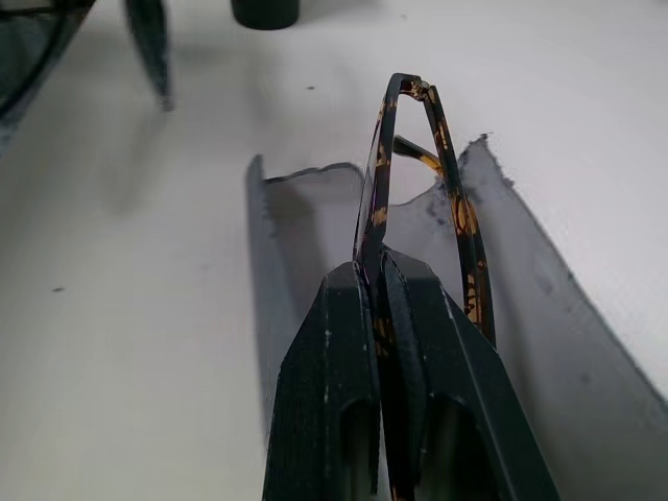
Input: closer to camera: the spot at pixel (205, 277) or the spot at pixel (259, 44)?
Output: the spot at pixel (205, 277)
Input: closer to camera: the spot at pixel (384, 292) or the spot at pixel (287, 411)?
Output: the spot at pixel (287, 411)
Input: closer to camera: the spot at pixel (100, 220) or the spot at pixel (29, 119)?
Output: the spot at pixel (100, 220)
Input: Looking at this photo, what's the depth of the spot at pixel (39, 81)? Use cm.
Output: 26.6 centimetres
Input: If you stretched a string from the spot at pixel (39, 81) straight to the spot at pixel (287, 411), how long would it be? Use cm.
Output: 30.8 centimetres
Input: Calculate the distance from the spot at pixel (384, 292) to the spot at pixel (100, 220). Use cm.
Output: 16.7 centimetres
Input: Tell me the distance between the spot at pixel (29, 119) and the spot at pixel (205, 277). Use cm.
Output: 16.8 centimetres
